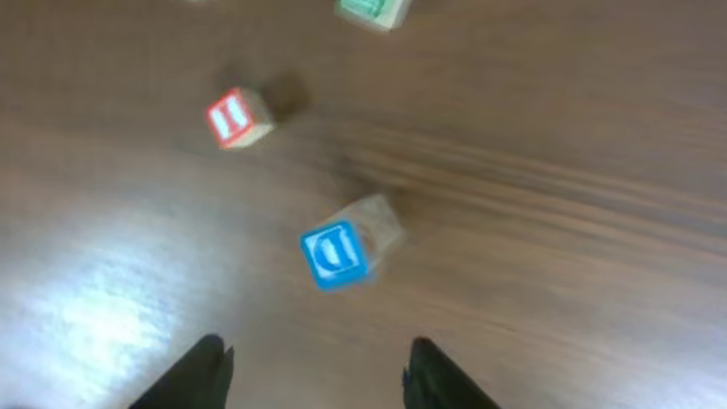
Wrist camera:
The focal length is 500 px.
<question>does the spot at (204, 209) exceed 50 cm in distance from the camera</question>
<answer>no</answer>
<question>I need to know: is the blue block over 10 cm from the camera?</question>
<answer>yes</answer>
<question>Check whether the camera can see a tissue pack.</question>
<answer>no</answer>
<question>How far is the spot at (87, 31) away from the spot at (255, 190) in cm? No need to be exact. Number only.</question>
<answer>21</answer>
